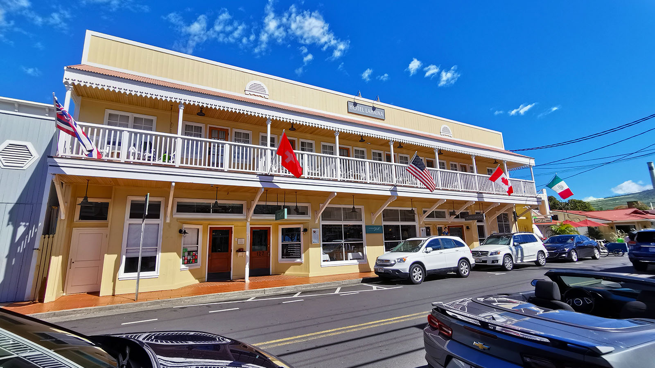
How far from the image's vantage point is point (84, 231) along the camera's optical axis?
1053 cm

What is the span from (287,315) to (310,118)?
8173 mm

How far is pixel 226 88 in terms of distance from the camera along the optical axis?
1363cm

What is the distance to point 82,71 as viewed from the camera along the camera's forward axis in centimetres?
936

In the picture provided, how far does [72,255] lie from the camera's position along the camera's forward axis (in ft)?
33.8

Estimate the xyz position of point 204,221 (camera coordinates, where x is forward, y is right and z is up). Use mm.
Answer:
(11953, -4864, -1465)

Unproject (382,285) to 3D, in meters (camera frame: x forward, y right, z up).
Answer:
(11.21, 2.06, -3.77)

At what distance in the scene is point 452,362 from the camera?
110 inches

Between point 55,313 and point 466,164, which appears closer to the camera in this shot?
point 55,313

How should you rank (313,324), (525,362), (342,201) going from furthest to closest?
(342,201), (313,324), (525,362)

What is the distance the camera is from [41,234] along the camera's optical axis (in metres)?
9.30

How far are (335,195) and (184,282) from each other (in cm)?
672

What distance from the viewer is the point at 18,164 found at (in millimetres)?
9914

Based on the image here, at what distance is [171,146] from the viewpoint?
11.3 m

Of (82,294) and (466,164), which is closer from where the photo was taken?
(82,294)

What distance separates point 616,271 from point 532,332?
1458cm

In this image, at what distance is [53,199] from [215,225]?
5.26 metres

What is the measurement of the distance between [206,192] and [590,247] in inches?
842

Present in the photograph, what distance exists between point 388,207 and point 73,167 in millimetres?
12885

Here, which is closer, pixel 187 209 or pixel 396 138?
pixel 187 209

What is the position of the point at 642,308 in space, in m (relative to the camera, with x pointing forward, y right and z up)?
(3.21, 3.34, -1.32)

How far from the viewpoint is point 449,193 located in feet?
50.9

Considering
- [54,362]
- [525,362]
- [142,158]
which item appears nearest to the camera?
[54,362]
